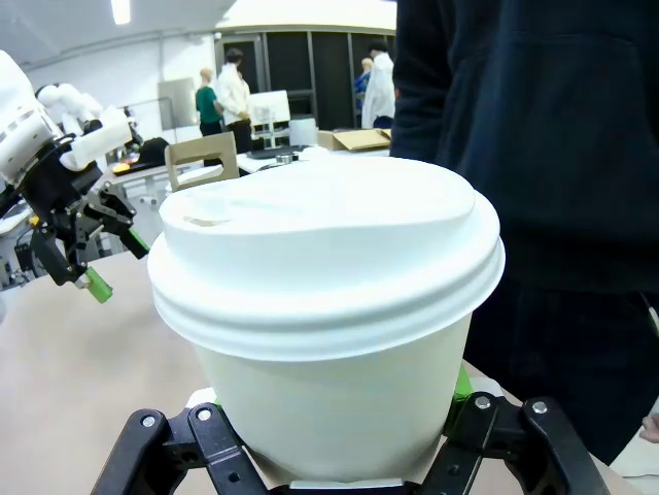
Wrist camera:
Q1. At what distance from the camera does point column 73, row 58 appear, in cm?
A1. 435.7 cm.

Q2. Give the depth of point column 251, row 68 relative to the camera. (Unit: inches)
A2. 226.0 in.

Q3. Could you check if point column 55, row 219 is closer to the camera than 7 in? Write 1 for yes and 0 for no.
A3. 0

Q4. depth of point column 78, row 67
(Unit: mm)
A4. 4455 mm.

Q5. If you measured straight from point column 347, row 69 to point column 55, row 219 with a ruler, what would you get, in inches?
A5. 277.9 in.

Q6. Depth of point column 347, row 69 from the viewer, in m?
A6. 6.449 m.

